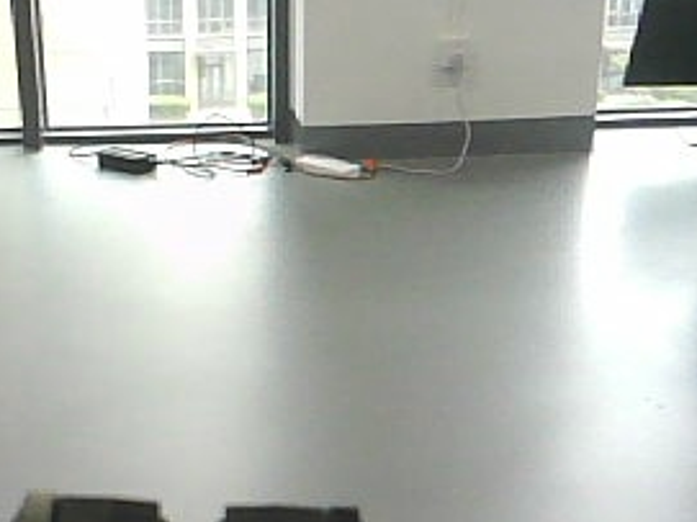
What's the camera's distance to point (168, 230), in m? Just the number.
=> 3.290
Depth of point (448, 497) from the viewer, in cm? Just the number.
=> 204.9
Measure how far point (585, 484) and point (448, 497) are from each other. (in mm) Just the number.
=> 228
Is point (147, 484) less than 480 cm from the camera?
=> Yes.
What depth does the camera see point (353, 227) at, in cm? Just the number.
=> 335.7
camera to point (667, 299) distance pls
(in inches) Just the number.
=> 115.2
